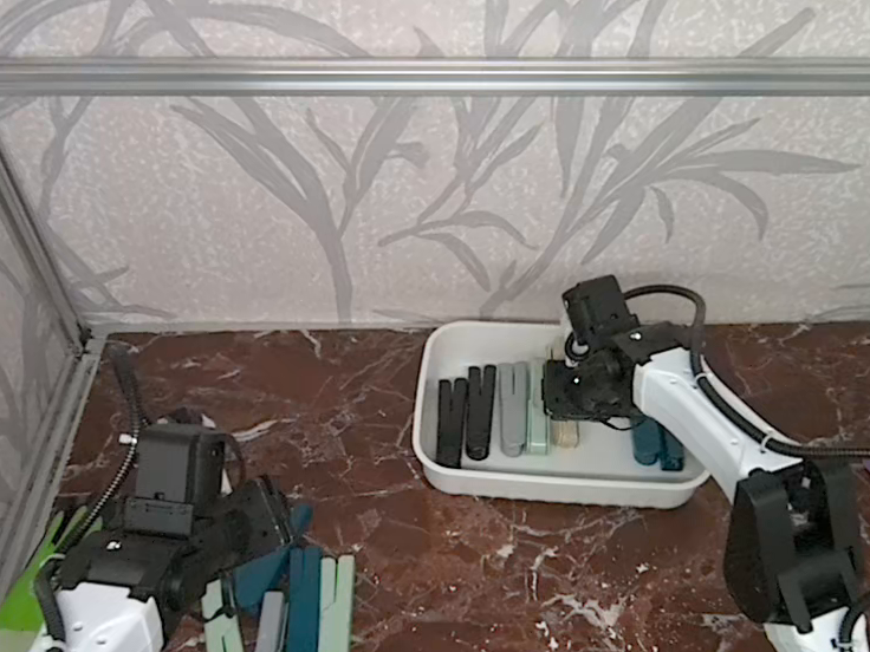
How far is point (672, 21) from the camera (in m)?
0.939
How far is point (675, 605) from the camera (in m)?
0.966
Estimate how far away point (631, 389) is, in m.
0.825
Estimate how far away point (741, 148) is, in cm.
105.8
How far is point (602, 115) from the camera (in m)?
1.025
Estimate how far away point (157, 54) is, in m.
0.958
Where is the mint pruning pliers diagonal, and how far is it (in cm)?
(543, 432), 107.6 cm
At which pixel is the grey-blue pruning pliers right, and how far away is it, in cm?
(514, 383), 113.7 cm
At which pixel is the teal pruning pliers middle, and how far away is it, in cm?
(306, 564), 96.9 cm
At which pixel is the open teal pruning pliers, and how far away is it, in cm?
(298, 567), 96.8 cm
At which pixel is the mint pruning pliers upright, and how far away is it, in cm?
(338, 579), 95.7 cm
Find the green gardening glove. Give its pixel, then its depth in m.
(17, 636), 0.928 m
